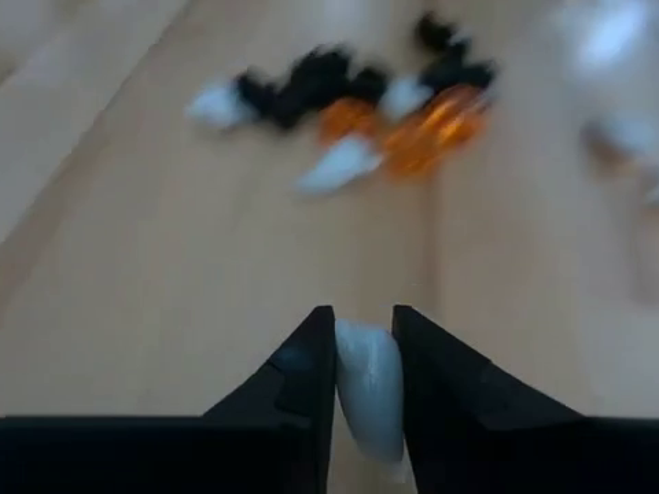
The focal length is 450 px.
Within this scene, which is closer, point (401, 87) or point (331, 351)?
point (331, 351)

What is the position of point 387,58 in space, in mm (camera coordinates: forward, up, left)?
(230, 97, -30)

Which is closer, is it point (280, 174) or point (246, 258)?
point (246, 258)

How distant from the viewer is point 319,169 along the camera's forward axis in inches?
6.41

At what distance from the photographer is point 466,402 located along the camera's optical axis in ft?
0.209

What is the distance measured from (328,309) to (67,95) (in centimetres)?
15.2

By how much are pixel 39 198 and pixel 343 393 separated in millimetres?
124

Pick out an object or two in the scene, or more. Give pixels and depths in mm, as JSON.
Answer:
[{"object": "small white trinket", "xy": [370, 384], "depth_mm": 87}]

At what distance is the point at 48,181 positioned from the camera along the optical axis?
0.495ft

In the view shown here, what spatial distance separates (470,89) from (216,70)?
0.116 metres

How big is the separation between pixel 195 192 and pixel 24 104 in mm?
85

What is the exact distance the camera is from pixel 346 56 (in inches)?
8.11

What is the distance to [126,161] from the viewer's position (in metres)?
0.162

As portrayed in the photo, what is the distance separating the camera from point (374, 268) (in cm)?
14.7

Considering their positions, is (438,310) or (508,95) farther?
(508,95)

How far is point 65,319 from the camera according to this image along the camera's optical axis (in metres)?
0.122

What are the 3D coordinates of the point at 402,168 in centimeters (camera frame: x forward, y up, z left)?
(17.5, 3.1, -2.9)

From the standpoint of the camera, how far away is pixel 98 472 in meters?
0.036
